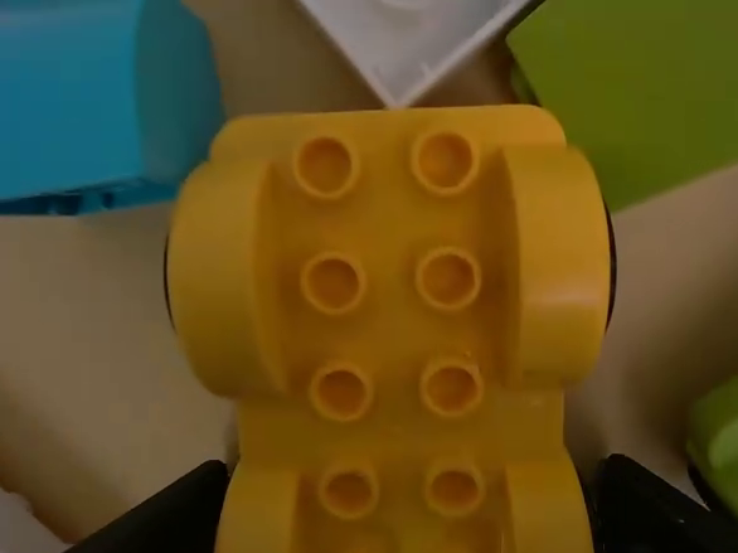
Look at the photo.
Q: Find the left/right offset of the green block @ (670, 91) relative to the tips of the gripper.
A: 3.5 cm right.
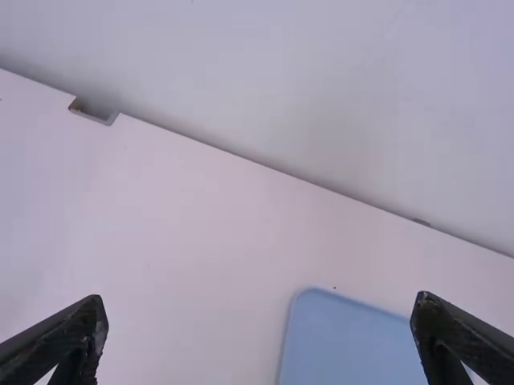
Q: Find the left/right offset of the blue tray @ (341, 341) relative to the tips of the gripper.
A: 10.6 cm right.
